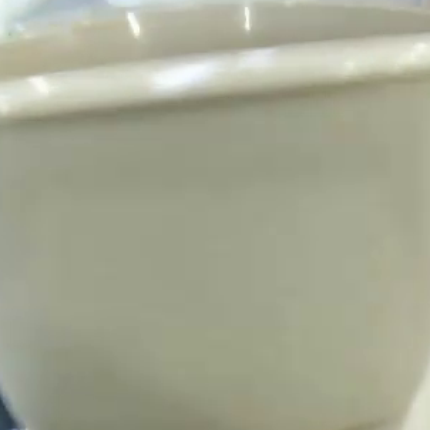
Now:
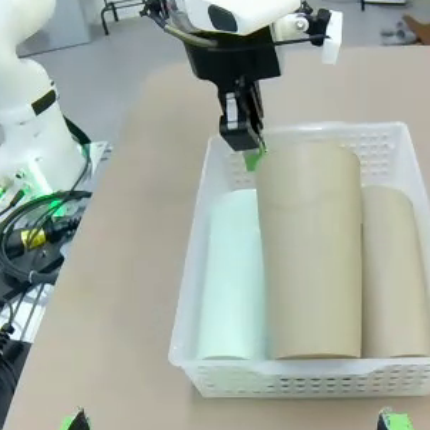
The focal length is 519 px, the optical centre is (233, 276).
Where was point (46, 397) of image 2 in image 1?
out of view
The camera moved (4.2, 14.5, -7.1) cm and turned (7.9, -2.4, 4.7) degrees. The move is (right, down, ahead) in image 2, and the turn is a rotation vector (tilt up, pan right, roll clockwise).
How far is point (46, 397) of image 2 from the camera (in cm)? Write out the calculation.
In image 1: out of view, so can't triangulate
Depth by eye: about 44.6 cm
